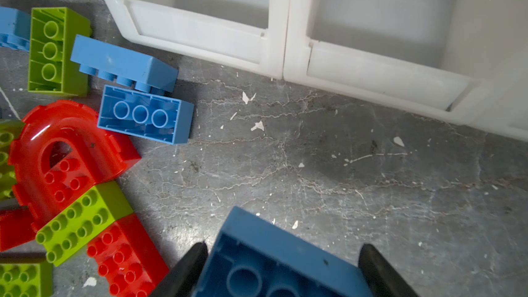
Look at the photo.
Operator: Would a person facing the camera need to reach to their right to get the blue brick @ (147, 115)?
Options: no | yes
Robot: yes
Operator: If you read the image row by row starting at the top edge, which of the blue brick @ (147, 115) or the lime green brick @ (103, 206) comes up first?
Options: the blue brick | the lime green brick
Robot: the blue brick
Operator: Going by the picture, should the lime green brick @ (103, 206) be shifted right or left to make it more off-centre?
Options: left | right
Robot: left
